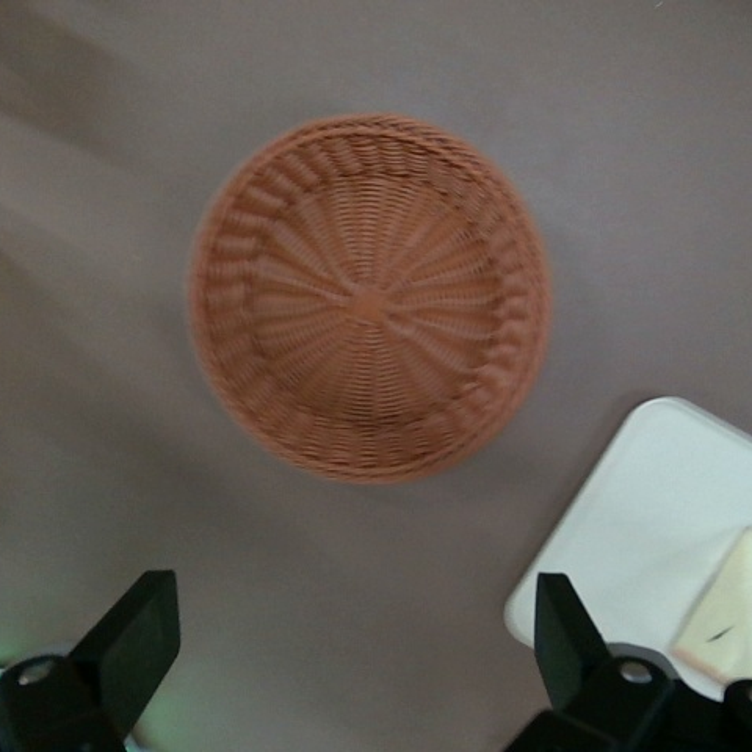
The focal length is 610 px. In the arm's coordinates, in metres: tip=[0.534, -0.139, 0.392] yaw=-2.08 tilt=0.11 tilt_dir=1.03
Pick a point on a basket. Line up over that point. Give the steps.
Basket: at (368, 295)
Spot straight below the gripper: (437, 374)
Offset right in the picture ≈ -0.059 m
Offset up in the picture ≈ 0.069 m
Picture right, in the arm's axes = (cos(yaw), sin(yaw)) = (cos(-2.08), sin(-2.08)) = (-0.487, -0.873)
Picture up, in the arm's axes = (-sin(yaw), cos(yaw)) = (0.873, -0.487)
Move = offset right * picture right + offset up * picture up = -0.059 * (-0.487, -0.873) + 0.069 * (0.873, -0.487) = (0.089, 0.018) m
Target = tip + move = (0.534, -0.139) + (0.089, 0.018) = (0.623, -0.121) m
Distance to move = sqrt(0.089^2 + 0.018^2) = 0.091 m
Already lined up (within 0.02 m)? 0.091 >= 0.02, so no
